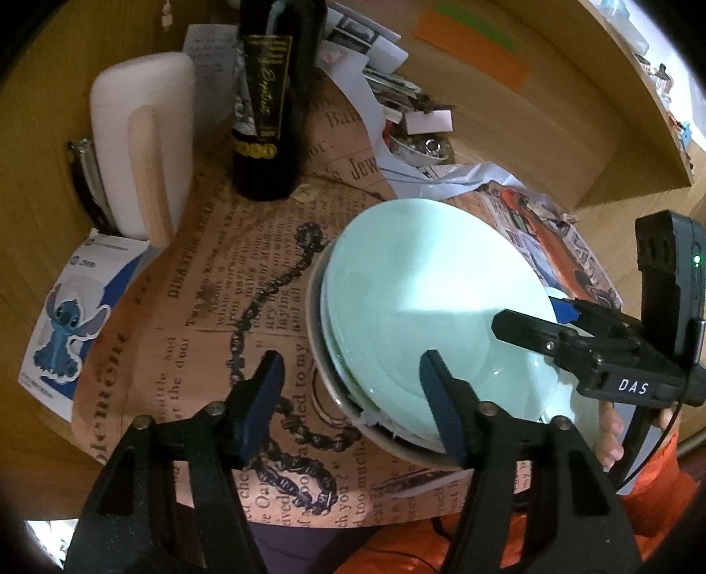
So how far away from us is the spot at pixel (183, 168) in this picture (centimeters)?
15.8 centimeters.
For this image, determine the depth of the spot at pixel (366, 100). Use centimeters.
25.2 centimeters.
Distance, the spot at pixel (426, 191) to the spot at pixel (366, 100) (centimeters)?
14.7 centimeters.
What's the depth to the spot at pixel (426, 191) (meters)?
0.341 meters.
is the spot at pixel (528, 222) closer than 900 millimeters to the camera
Yes.
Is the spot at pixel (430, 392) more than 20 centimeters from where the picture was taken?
No.
